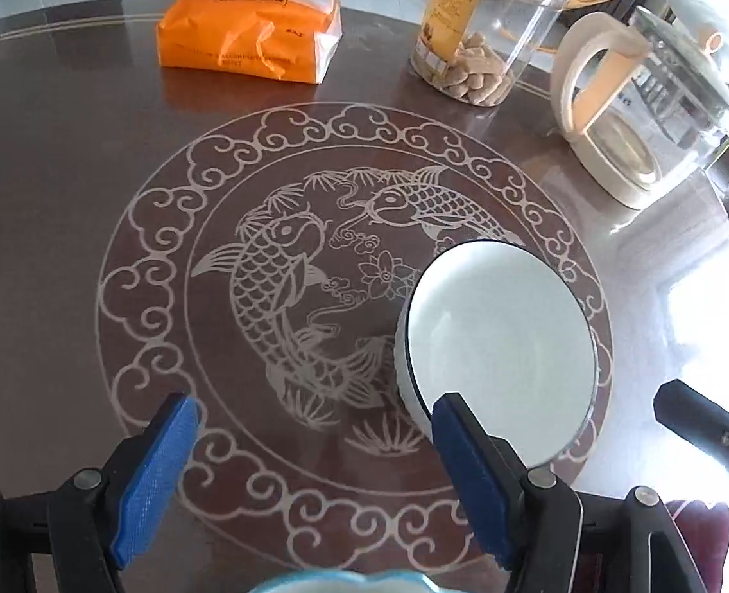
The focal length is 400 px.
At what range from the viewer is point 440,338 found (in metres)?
0.204

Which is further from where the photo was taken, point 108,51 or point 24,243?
point 108,51

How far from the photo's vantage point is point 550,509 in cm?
6.7

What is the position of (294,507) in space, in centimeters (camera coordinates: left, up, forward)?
(3.3, -10.7, 17.8)

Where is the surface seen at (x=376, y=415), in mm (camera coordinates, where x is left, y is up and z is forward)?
(-7, -64, 207)

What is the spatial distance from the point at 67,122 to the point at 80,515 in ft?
1.027

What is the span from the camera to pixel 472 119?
330mm

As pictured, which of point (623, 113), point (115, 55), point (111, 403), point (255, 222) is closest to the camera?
point (111, 403)

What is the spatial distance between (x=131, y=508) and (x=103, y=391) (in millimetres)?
142

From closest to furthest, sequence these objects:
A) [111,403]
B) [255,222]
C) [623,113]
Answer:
[111,403], [255,222], [623,113]

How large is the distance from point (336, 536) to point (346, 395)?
0.077 meters

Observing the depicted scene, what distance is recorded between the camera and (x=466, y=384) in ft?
0.668

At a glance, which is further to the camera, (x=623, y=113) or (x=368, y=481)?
(x=623, y=113)

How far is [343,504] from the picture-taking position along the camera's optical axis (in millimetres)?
185

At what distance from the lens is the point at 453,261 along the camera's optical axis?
0.189 meters

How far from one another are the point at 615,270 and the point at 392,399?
246mm

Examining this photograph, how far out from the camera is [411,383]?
0.514 ft

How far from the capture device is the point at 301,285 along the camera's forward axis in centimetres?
22.5

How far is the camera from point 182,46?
0.249 metres

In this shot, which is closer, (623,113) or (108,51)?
(108,51)

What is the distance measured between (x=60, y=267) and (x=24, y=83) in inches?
9.56

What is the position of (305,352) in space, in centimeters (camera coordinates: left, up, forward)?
(3.2, -3.0, 21.1)

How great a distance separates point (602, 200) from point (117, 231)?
0.423 metres
